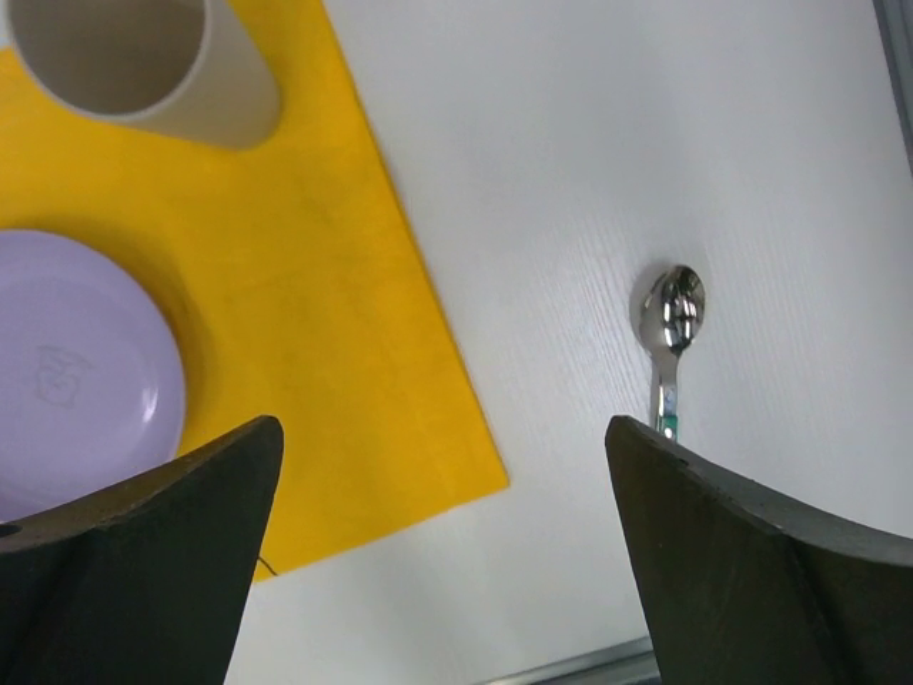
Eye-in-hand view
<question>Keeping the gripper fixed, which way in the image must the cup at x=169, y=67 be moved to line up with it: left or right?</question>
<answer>right</answer>
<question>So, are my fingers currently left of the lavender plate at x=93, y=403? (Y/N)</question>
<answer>N</answer>
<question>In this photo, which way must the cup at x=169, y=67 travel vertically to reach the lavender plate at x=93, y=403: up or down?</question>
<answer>down</answer>
